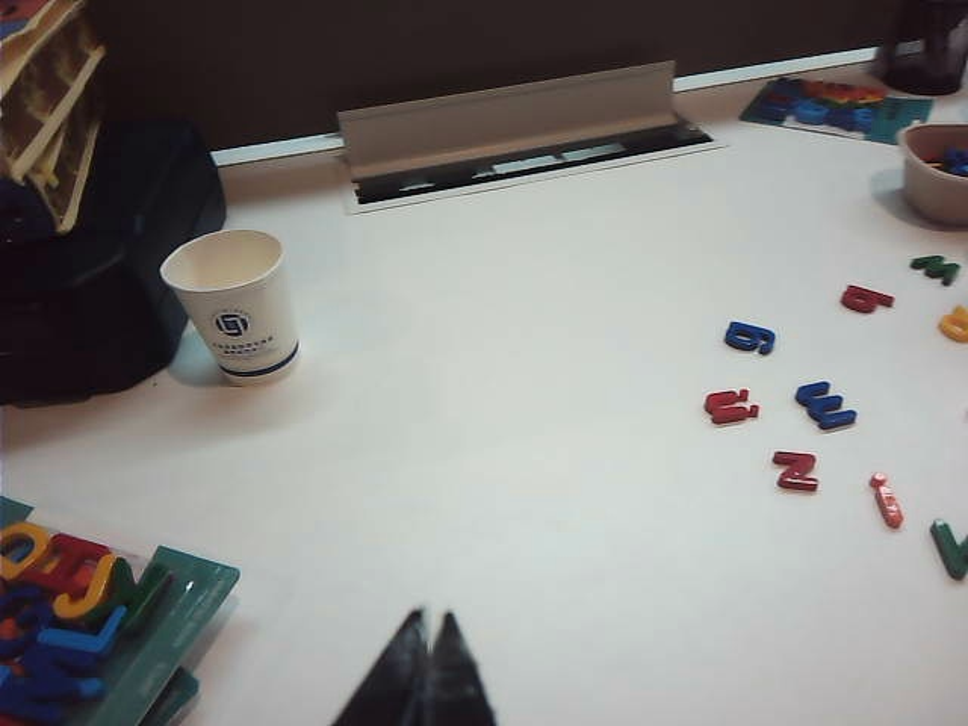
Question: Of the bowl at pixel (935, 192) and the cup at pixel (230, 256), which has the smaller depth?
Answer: The cup

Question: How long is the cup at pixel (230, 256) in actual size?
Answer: 103 mm

